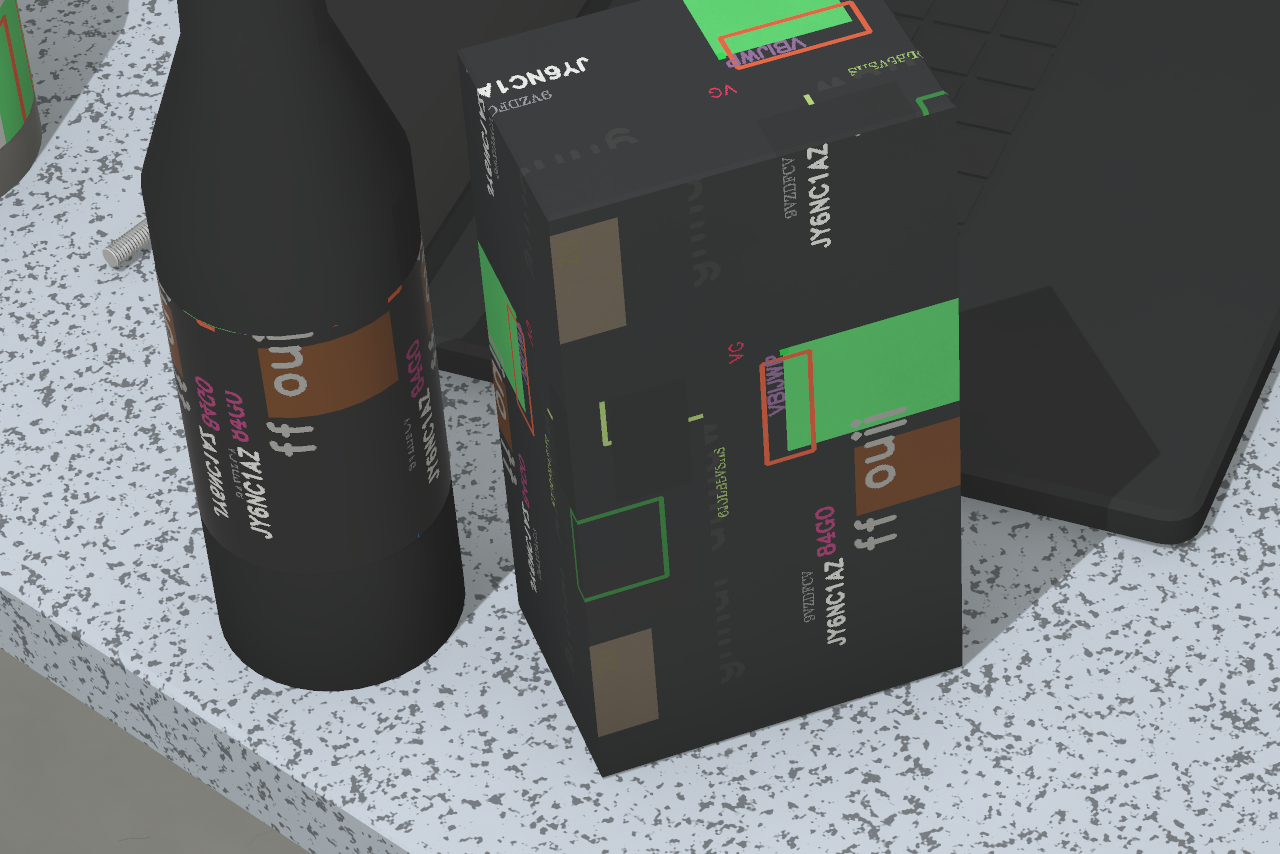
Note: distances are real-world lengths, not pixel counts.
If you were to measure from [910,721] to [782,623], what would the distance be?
1.74 inches

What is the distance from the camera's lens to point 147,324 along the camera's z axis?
3.744 ft

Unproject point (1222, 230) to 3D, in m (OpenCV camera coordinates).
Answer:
(0.149, -0.050, 1.125)

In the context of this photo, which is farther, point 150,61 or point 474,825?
point 150,61

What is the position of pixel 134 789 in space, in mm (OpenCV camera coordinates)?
(-232, 167, 2021)

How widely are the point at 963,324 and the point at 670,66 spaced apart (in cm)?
19.6

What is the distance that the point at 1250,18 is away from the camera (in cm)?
118.6

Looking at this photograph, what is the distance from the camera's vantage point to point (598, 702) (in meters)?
1.000

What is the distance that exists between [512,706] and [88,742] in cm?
103.5

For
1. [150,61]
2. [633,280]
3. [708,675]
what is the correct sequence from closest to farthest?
1. [633,280]
2. [708,675]
3. [150,61]

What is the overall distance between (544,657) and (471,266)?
0.429ft

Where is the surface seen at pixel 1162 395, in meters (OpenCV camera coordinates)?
(0.129, -0.008, 1.083)

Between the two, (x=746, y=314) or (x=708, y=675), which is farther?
(x=708, y=675)

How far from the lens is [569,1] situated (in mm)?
1186

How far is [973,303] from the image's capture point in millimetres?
1111

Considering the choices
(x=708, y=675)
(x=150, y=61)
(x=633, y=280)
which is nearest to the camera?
(x=633, y=280)

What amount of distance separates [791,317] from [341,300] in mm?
100

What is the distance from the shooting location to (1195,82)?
1.168 m

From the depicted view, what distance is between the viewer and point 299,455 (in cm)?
98.9

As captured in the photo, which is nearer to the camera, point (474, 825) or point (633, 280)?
point (633, 280)

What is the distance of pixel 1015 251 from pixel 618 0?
0.494ft

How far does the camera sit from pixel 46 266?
1.160 metres

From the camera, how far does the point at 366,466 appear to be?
997 mm
